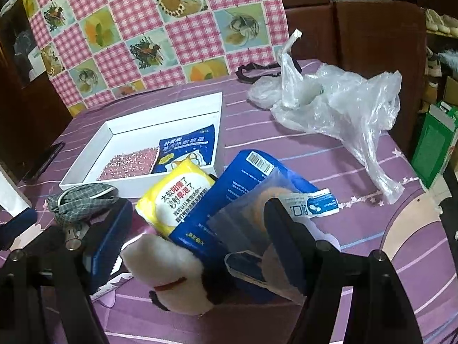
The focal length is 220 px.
[request] What's the distance from my viewpoint to the crumpled plastic bag?
A: 203 mm
B: 83 mm
C: 130 mm
D: 53 mm
[reply] A
[request] Jaw opening for the yellow wipes pack seen at (x=175, y=195)?
A: 73 mm
B: 37 mm
[reply] B
[request] Straight-line distance, the yellow wipes pack seen at (x=175, y=195) to the white plush toy seen at (x=164, y=269)?
A: 42 mm
B: 64 mm
[reply] B
[request] Pick the nearer of the blue pack seen at (x=234, y=192) and the white plush toy.
A: the blue pack
B: the white plush toy
[reply] B
